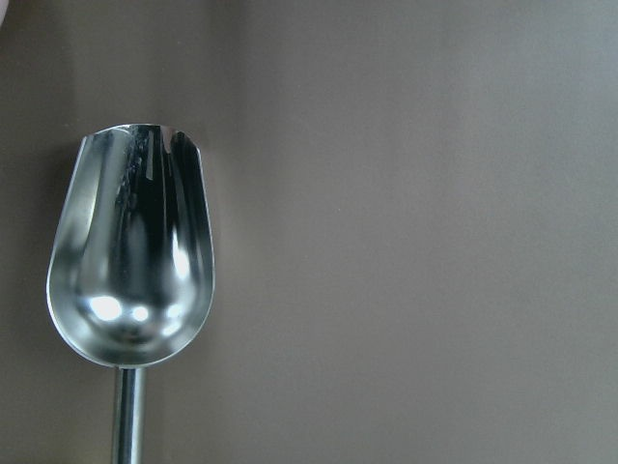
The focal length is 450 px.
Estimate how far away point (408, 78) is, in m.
0.30
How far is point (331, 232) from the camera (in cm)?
31.1
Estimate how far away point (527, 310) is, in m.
0.33
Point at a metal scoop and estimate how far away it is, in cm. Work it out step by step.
Position in the image: (131, 275)
Endpoints: (47, 294), (211, 294)
Size in the image = 211 - 47 = 164 px
Physical size ~ 9.5 cm
Distance from the camera = focal length * physical size / size in the image = 450 * 9.5 / 164 = 26.1 cm
